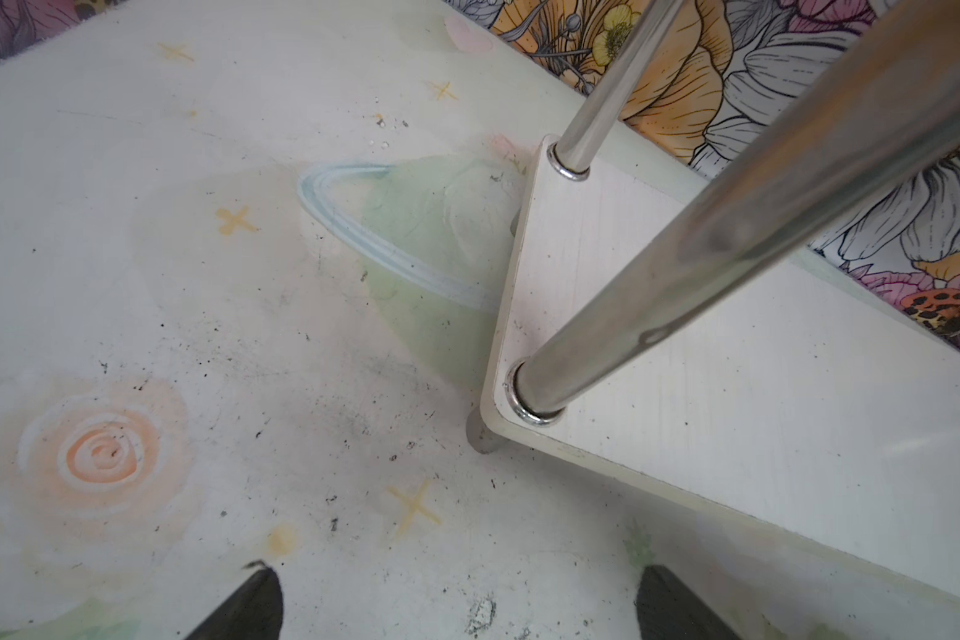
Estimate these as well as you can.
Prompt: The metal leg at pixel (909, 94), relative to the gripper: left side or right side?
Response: Right.

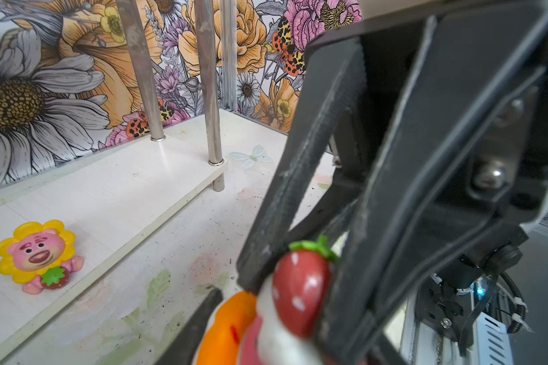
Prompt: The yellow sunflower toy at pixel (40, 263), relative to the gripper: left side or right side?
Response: Left.

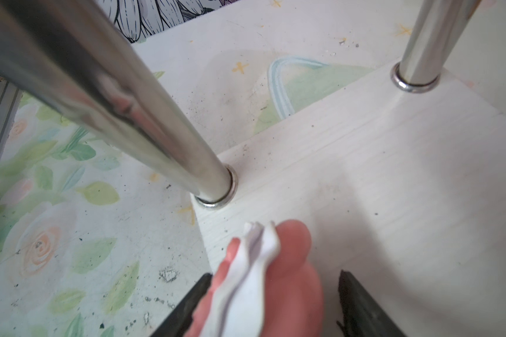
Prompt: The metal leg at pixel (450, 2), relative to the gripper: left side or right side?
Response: Right.

